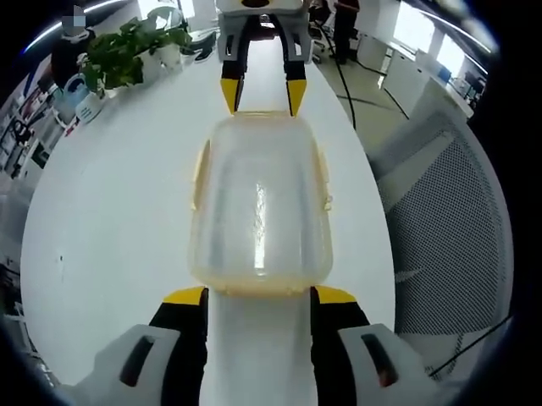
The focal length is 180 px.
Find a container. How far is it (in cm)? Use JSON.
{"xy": [260, 243], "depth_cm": 19.5}
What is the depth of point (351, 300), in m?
0.078
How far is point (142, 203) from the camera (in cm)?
21.7
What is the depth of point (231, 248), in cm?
19.2
